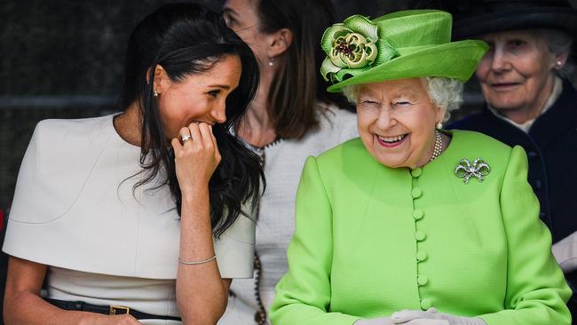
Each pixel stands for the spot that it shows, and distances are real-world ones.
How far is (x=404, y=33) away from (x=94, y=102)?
14.3 feet

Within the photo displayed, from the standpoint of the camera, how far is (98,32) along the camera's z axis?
12187 millimetres

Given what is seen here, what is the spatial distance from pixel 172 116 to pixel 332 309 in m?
0.92

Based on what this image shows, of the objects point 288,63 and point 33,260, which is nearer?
point 33,260

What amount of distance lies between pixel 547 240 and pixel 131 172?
1.56 m

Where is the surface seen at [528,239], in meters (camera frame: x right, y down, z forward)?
(0.78, 0.25, 8.12)

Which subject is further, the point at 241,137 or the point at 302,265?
the point at 241,137

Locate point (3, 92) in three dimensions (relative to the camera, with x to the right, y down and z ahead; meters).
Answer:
(-1.39, -0.34, 12.15)

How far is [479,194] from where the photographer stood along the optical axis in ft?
26.8

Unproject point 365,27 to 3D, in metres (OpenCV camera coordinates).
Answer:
(0.25, -0.44, 8.13)

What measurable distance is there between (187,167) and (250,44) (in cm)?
227

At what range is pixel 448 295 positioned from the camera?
8031 millimetres

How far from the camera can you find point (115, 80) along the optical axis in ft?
40.4

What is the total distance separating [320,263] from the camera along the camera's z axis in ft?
27.0

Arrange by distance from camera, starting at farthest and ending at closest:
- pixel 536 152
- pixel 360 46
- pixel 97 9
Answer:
pixel 97 9, pixel 536 152, pixel 360 46

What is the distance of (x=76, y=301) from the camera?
8758 mm

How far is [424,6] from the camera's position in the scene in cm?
1034

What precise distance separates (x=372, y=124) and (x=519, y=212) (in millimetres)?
562

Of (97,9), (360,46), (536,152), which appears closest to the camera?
(360,46)

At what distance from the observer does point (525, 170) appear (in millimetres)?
8320

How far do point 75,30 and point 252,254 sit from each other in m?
3.38

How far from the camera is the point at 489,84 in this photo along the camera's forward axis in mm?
10359
